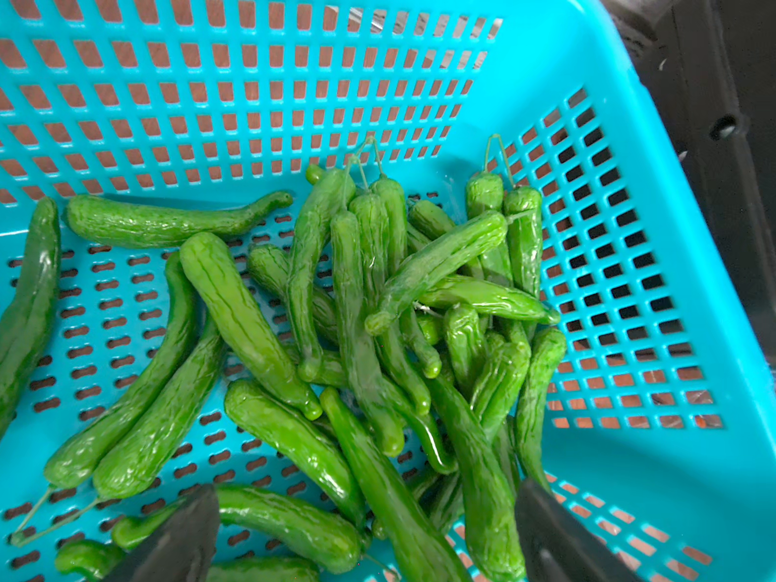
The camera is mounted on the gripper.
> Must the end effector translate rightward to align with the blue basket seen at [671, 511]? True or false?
true
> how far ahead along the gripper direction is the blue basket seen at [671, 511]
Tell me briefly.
Roughly 2.9 cm.
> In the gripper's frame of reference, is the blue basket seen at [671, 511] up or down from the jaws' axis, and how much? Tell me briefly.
Estimate: 5.8 cm down.
